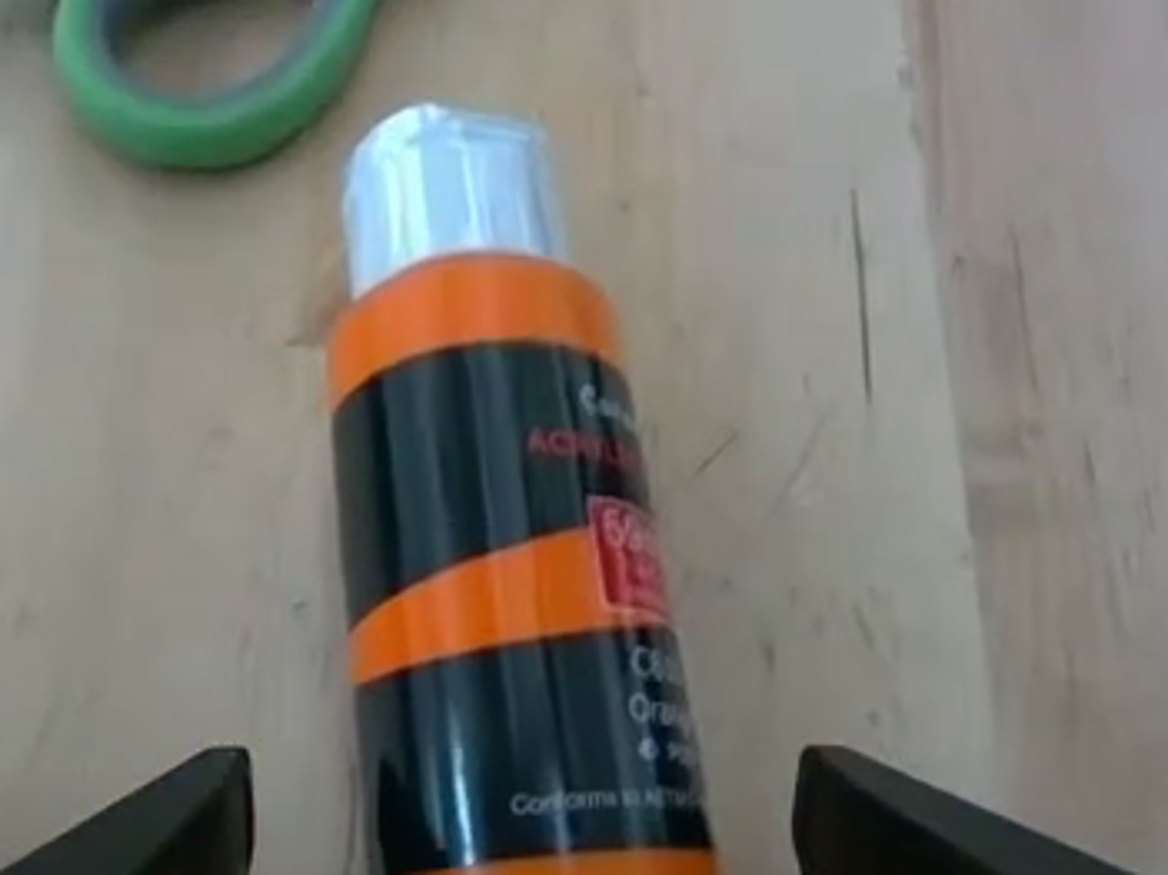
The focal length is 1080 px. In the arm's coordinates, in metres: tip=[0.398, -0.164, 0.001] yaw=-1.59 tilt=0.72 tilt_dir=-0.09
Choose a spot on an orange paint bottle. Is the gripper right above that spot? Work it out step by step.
Orange paint bottle: pixel (520, 657)
Spot straight below the gripper: (531, 786)
Offset right in the image ≈ -0.003 m
Offset up in the image ≈ 0.008 m
Image right, in the arm's axes = (cos(yaw), sin(yaw)) = (cos(-1.59), sin(-1.59)) = (-0.019, -1.000)
Image up, in the arm's axes = (-sin(yaw), cos(yaw)) = (1.000, -0.019)
Move = offset right · image right + offset up · image up = -0.003 · (-0.019, -1.000) + 0.008 · (1.000, -0.019) = (0.008, 0.003) m
Goal = tip + move = (0.398, -0.164) + (0.008, 0.003) = (0.406, -0.161) m
Distance to move = √(0.008² + 0.003²) = 0.009 m
Lined up (within 0.02 m)? 0.009 < 0.02, so yes
